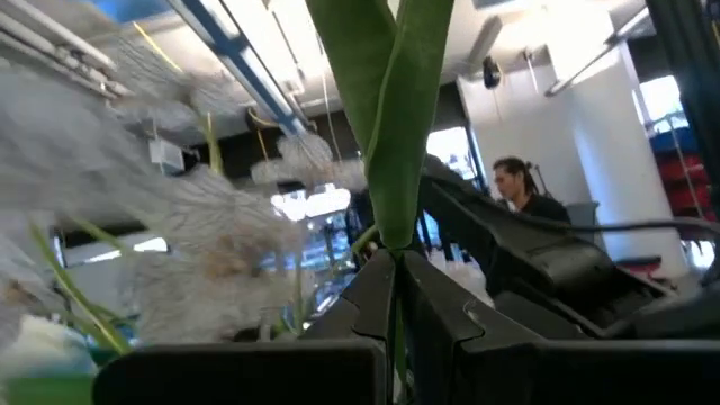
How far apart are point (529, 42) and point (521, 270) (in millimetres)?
5037

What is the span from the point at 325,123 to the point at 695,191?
165.99 inches

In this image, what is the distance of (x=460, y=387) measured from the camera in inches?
2.22

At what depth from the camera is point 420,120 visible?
105 millimetres

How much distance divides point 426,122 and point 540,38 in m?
5.197

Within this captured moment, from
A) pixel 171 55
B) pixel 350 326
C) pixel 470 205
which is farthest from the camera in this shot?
pixel 171 55

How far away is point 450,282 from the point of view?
3.24 inches

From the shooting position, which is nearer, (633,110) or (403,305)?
(403,305)

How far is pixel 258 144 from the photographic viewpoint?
4.673 metres

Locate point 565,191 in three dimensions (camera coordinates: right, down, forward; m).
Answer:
(2.406, -0.172, 4.321)

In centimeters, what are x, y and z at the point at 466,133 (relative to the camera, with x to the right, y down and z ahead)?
(137.2, -97.5, 486.6)

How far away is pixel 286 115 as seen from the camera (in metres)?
3.106

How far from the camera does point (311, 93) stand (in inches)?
175.19

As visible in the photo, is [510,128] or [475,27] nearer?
[475,27]

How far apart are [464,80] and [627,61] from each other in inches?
73.53

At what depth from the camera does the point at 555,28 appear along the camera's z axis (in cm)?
425.1

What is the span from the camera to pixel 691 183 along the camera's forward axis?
12.402 ft

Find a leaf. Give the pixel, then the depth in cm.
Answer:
(396, 243), 11.3 cm
